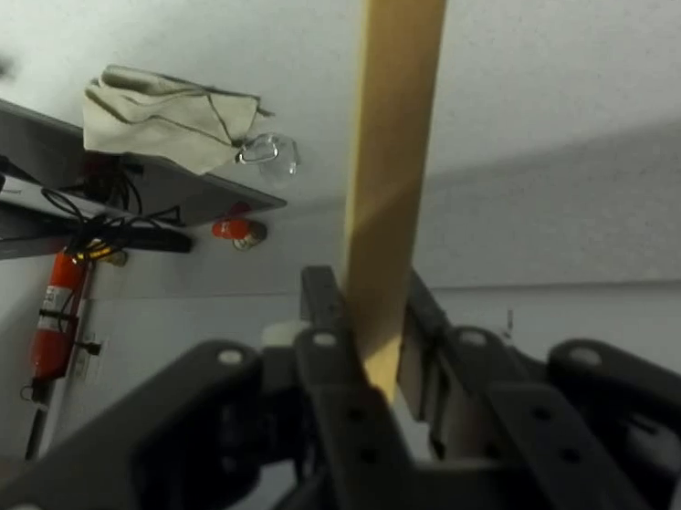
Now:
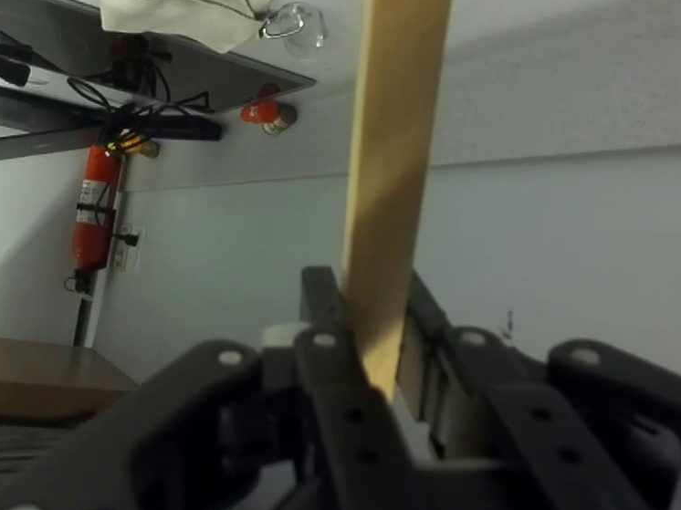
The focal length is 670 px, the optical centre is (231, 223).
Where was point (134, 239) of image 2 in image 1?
[97, 348]
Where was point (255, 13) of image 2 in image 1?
[232, 140]
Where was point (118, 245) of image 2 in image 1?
[79, 354]
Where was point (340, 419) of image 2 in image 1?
on the gripper
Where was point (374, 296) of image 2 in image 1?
on the gripper
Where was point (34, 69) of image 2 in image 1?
[9, 179]
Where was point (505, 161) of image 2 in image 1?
[470, 288]
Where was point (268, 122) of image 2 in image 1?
[239, 238]
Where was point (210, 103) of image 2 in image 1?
[181, 217]
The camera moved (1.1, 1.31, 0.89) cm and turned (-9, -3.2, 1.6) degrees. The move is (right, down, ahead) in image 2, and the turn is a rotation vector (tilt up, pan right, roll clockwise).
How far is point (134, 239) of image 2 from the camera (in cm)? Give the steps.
In image 1: (97, 348)
Lens distortion: small
Without the rotation = (97, 348) rotated by (9, 3.2, -1.6) degrees = (140, 244)
Parallax in x = 140 - 134 = 6 px, too small to triangulate
Depth ~ 152.9 cm
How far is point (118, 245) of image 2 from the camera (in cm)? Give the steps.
In image 1: (79, 354)
Lens distortion: small
Without the rotation = (79, 354) rotated by (9, 3.2, -1.6) degrees = (123, 250)
Parallax in x = 123 - 118 = 5 px, too small to triangulate
Depth ~ 163.4 cm
